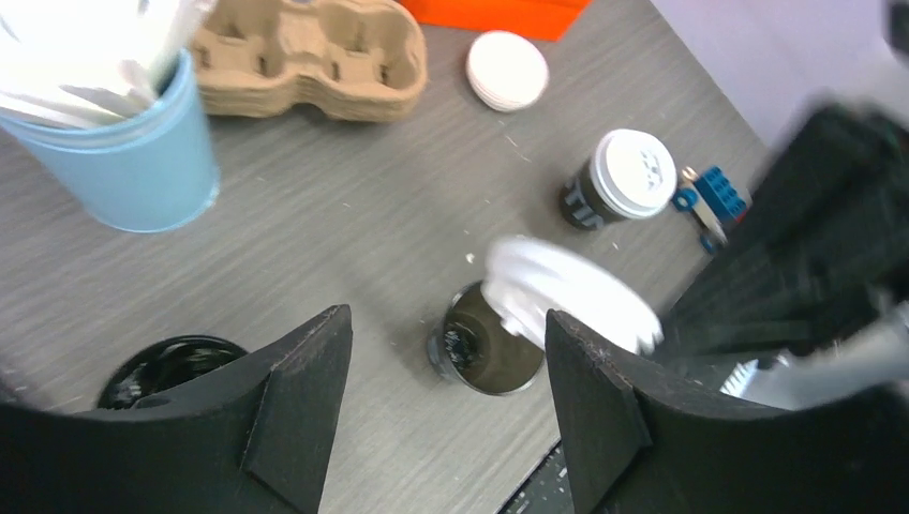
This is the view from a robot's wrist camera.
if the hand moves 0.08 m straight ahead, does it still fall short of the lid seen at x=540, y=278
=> no
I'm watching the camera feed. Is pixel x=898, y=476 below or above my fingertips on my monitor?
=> below
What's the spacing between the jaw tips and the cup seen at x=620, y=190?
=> 0.327 m
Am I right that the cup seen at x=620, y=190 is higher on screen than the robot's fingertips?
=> yes
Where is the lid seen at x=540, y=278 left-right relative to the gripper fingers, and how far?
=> right 0.040 m
